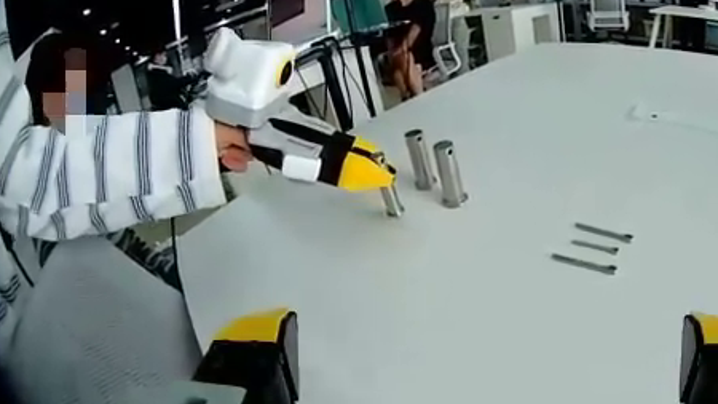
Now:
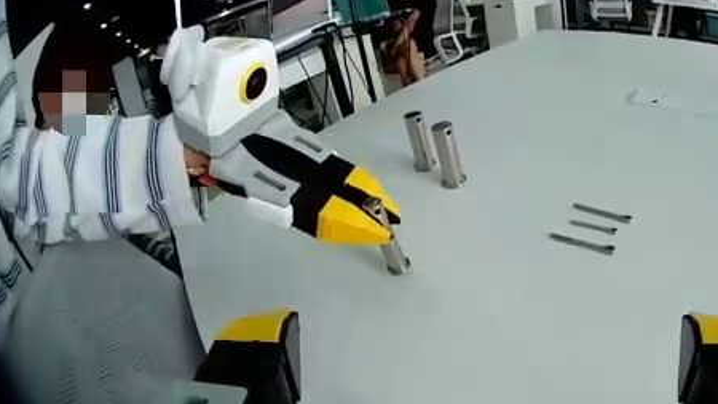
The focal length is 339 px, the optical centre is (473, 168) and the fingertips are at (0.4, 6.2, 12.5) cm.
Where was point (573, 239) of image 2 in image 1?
[575, 259]
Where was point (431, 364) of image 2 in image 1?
[433, 379]
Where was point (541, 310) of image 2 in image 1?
[543, 330]
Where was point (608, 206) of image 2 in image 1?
[610, 225]
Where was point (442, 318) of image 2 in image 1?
[444, 335]
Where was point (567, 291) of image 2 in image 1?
[569, 311]
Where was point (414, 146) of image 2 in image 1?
[414, 163]
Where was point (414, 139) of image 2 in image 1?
[414, 157]
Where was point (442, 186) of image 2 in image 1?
[443, 204]
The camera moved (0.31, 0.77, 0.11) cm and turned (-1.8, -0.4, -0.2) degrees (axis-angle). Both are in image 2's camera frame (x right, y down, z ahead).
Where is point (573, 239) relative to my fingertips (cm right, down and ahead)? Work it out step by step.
Same point in image 1: (575, 259)
Lens distortion: small
With the camera's turn undone = (575, 259) rotated by (1.8, 0.4, 0.2) degrees = (576, 248)
Parallax in y = 248 - 239 = 9 px, too small to triangulate
Depth by eye ≈ 24.9 cm
Right of the camera ≈ 7.7 cm
Down from the camera ≈ 5.4 cm
From the fingertips = (right, down, depth) - fingertips = (7.7, 5.4, 24.9) - (0.4, 6.2, 12.5) = (7.3, -0.8, 12.4) cm
Between the fingers? no
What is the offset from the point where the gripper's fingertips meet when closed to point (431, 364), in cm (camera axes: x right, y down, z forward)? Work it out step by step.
Same point in image 1: (433, 379)
Lens distortion: too large to triangulate
Depth by eye ≈ 17.7 cm
Right of the camera ≈ -2.5 cm
Down from the camera ≈ 11.7 cm
From the fingertips = (right, down, depth) - fingertips = (-2.5, 11.7, 17.7) - (0.4, 6.2, 12.5) = (-2.9, 5.5, 5.2) cm
Between the fingers? no
